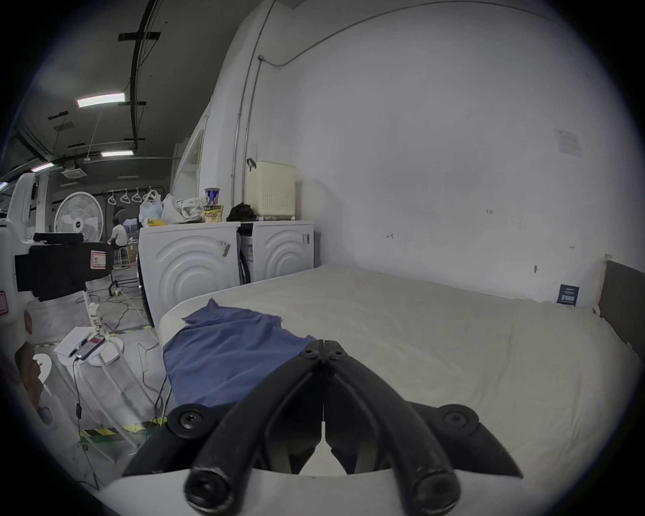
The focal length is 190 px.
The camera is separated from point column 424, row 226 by 106.5 cm.
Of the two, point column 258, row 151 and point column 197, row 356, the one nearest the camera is point column 197, row 356.
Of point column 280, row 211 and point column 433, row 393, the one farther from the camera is point column 280, row 211.
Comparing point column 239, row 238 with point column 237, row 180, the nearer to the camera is point column 239, row 238.
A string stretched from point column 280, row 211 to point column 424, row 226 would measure 110.3 cm.
